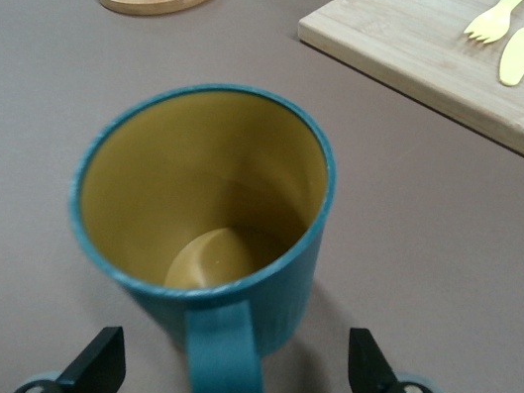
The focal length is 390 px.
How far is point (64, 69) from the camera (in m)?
0.322
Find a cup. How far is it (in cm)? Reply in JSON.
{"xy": [201, 193], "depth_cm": 18.6}
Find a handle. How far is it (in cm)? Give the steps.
Location: (225, 371)
Edge pixels: (190, 376), (260, 364)
Size in pixels = sqrt((260 - 190)**2 + (376 - 364)**2) = 71 px
Physical size ~ 1.9 cm
Distance from the camera = focal length * physical size / size in pixels = 390 * 1.9 / 71 = 10.4 cm
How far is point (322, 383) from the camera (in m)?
0.171
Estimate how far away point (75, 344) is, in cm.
18.7
